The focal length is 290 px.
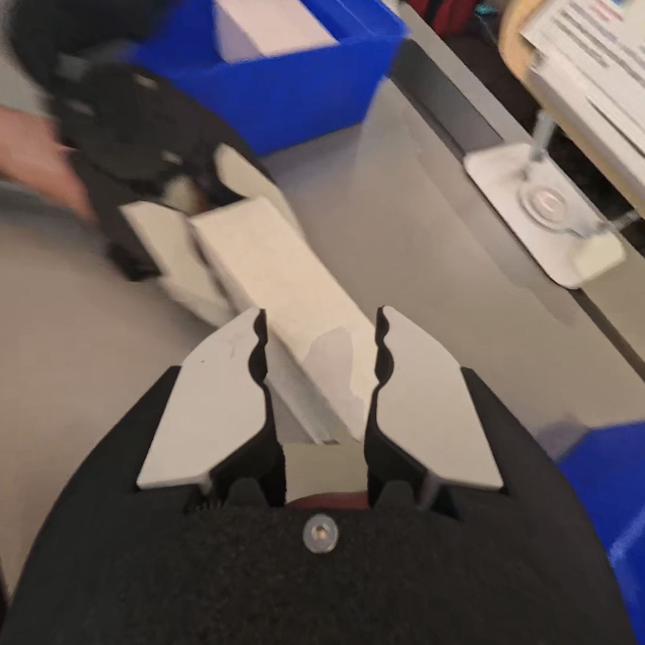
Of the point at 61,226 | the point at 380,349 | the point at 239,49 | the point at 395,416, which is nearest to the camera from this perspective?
the point at 395,416

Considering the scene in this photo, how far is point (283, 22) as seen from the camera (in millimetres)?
356

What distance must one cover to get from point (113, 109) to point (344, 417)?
0.204 meters

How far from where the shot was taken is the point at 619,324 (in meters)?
0.367

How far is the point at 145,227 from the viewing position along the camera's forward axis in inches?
6.54

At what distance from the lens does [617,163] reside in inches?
10.48

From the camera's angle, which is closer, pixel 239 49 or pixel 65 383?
pixel 65 383

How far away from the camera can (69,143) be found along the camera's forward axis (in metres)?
0.158

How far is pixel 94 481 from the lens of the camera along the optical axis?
5.9 cm

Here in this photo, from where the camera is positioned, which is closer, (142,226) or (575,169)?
(142,226)

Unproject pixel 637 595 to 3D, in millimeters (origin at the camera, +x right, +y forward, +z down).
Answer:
(270, 240, 236)

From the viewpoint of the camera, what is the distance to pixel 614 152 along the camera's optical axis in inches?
10.31

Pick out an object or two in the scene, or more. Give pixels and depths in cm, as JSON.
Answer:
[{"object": "blue bin", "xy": [296, 86], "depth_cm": 29.4}]

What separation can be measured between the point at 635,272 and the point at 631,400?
0.673 feet

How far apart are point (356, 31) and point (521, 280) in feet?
1.191

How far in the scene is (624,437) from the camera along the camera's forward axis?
0.820ft

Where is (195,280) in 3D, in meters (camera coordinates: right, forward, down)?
(-0.077, 0.178, -0.024)

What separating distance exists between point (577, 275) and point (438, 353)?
41.4cm
